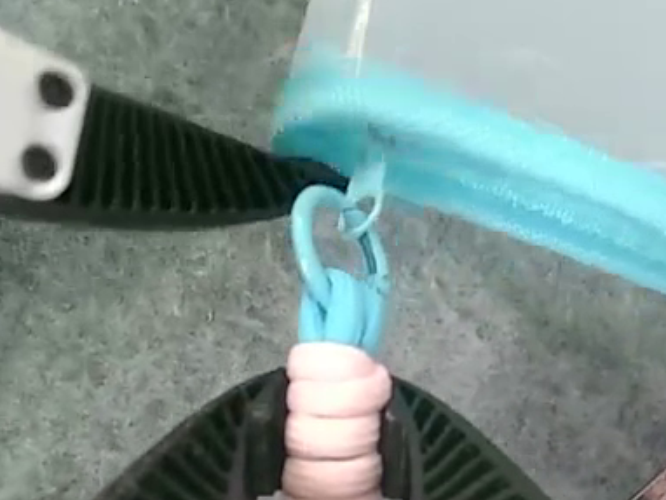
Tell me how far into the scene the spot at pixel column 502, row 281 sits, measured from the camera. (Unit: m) About 0.248 m
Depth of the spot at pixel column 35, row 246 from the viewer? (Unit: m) About 0.241 m
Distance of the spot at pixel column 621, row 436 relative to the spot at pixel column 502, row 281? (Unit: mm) About 65 mm
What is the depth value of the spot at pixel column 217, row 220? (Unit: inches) About 6.1 in
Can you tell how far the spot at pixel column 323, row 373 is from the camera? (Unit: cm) About 12.6 cm
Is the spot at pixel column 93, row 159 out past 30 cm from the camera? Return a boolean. False
